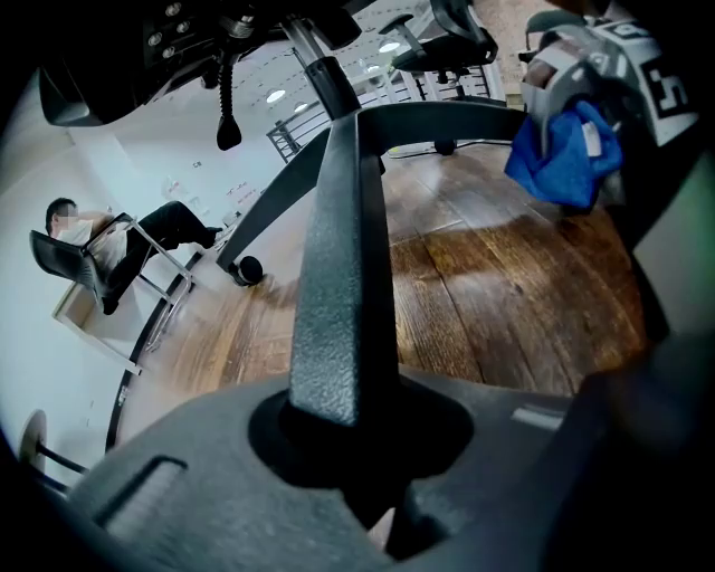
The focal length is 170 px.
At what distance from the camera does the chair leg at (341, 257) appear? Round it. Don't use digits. three inches
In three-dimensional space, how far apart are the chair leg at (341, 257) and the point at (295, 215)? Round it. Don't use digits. twenty-three inches
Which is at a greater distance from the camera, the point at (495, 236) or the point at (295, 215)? the point at (295, 215)
